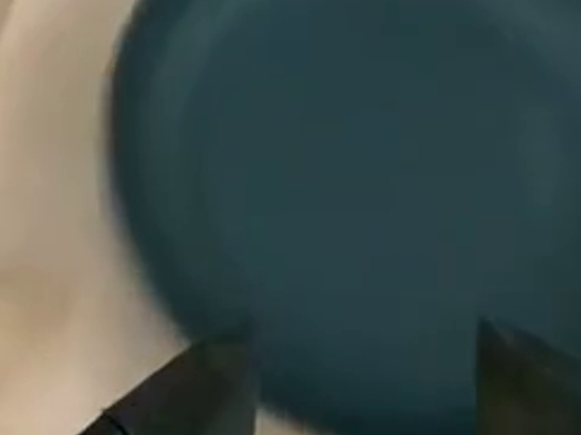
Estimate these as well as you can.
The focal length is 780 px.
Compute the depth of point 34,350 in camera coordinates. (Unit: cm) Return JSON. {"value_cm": 23.0}
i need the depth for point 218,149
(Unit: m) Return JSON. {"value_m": 0.253}
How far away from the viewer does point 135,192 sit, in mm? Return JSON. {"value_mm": 243}
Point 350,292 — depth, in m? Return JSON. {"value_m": 0.247}
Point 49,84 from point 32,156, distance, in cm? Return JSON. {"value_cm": 2.6}
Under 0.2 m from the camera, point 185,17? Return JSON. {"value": false}
